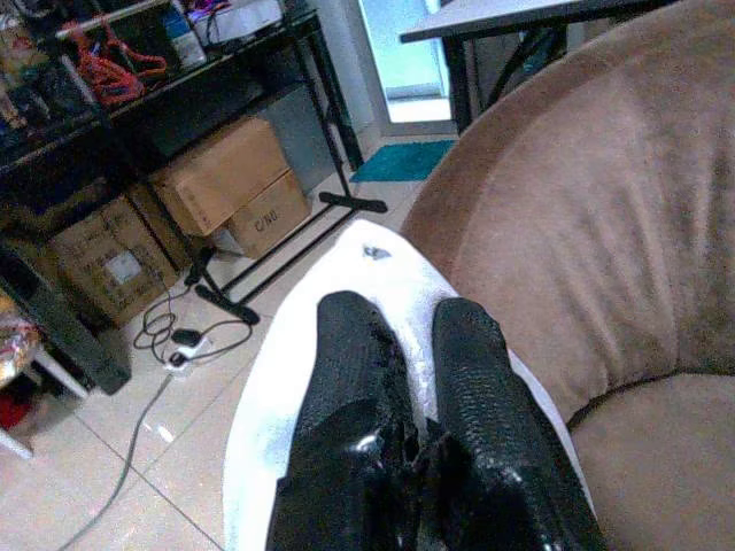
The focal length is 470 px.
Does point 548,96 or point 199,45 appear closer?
point 548,96

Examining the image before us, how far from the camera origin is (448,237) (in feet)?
1.43

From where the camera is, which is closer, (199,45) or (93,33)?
(93,33)

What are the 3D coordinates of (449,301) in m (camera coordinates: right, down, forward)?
(0.014, 0.005, 0.084)

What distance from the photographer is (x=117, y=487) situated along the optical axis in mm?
1134

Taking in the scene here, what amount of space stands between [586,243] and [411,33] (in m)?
0.52

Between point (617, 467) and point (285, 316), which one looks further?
point (617, 467)

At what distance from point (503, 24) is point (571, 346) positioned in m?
0.50

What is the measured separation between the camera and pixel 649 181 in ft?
1.48

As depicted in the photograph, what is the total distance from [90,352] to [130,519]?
517 mm

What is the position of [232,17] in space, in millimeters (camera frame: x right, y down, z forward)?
(-450, -831, 1540)

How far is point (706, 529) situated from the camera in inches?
15.83

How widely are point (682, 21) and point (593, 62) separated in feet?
0.29

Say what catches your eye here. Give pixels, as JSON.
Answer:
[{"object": "pillow", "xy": [287, 389]}]

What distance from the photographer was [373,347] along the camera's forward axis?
0.236ft

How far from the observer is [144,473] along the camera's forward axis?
114.0cm

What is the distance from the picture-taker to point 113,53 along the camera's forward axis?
1.20 metres

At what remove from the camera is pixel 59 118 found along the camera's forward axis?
52.92 inches
